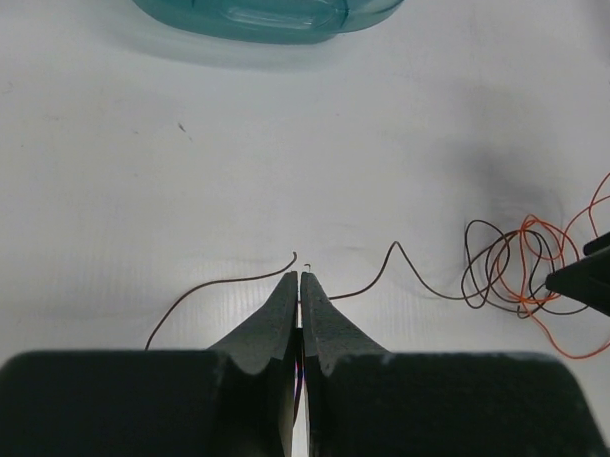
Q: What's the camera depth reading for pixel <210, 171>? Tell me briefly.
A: The estimated depth of pixel <210, 171> from the camera is 29.9 cm.
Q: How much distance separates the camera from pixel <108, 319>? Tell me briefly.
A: From where the picture was taken, pixel <108, 319> is about 25.6 cm away.
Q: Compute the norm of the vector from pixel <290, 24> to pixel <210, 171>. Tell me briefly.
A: The vector from pixel <290, 24> to pixel <210, 171> has a length of 11.8 cm.
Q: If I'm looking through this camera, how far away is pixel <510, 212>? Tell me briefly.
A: The distance from the camera to pixel <510, 212> is 39.5 cm.
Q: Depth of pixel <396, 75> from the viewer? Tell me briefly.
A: The distance from the camera to pixel <396, 75> is 38.1 cm.
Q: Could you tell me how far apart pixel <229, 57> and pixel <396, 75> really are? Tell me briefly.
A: The direct distance between pixel <229, 57> and pixel <396, 75> works out to 16.1 cm.
